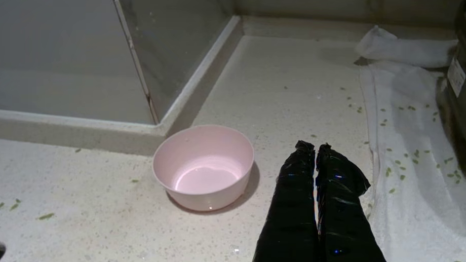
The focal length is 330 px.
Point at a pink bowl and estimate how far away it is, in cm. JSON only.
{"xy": [204, 158], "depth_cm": 44.0}
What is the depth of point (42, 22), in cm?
35.5
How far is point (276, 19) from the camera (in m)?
0.711
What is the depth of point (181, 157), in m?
0.423
